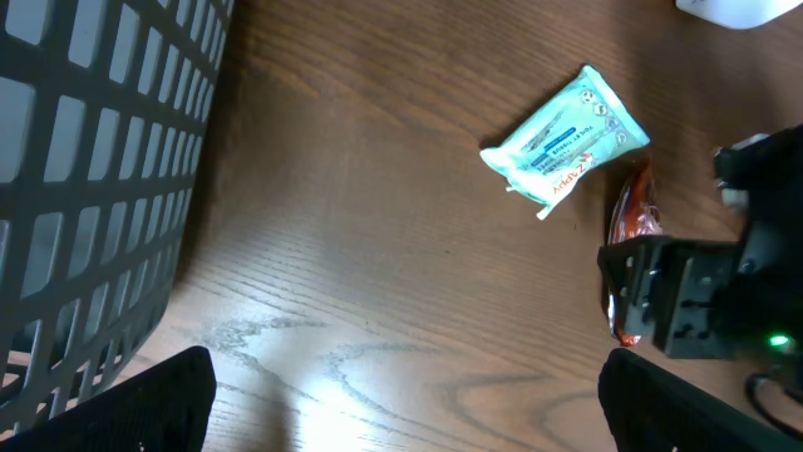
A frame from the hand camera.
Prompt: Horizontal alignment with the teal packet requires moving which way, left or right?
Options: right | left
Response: right

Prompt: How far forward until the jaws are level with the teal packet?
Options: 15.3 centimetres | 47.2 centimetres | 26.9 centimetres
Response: 26.9 centimetres

